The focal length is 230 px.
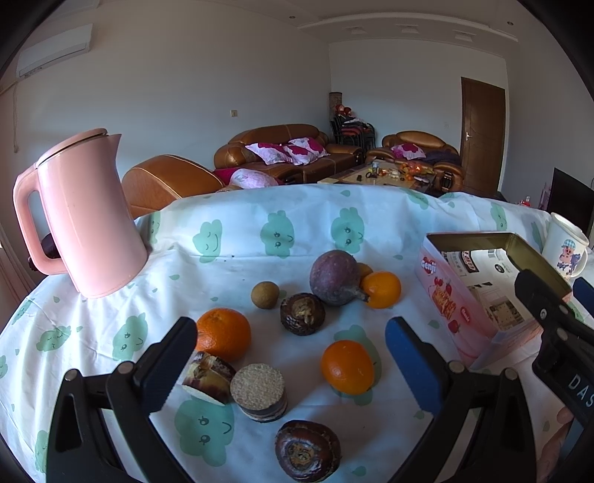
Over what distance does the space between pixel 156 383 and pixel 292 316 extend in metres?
0.131

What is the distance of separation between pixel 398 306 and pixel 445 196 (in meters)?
0.269

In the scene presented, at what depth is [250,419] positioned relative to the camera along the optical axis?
0.406ft

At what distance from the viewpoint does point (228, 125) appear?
2371 mm

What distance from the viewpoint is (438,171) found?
8.295ft

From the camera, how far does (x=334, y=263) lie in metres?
0.189

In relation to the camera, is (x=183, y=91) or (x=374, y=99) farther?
(x=374, y=99)

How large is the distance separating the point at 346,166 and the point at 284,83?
1.653 m

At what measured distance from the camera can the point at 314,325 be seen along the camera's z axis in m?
0.179

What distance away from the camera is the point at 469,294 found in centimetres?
14.0

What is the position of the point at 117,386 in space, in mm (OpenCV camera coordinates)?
(-56, 43, 48)

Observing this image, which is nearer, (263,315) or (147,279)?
(263,315)

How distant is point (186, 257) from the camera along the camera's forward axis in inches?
11.32

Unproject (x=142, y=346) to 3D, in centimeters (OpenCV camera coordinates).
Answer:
(-13.8, 8.7, 16.7)

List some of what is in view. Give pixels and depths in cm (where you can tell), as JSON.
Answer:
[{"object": "purple passion fruit", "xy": [335, 277], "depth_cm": 18.6}, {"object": "small brown longan", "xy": [264, 294], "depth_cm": 20.5}, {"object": "pink kettle", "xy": [85, 216]}]

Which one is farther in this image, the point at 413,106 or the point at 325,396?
the point at 413,106

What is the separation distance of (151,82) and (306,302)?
2546 mm

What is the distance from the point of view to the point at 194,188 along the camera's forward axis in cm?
101.5
